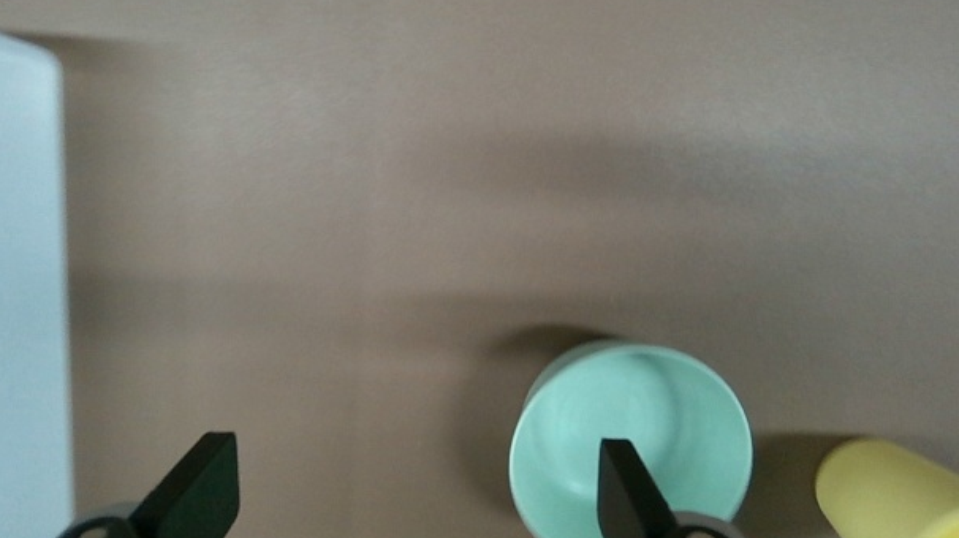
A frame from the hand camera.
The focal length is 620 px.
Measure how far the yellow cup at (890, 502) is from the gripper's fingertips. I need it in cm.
26.5 cm
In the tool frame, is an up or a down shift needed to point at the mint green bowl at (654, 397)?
down
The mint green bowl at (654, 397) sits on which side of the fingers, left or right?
right
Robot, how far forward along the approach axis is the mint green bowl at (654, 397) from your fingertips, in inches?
6.8 in
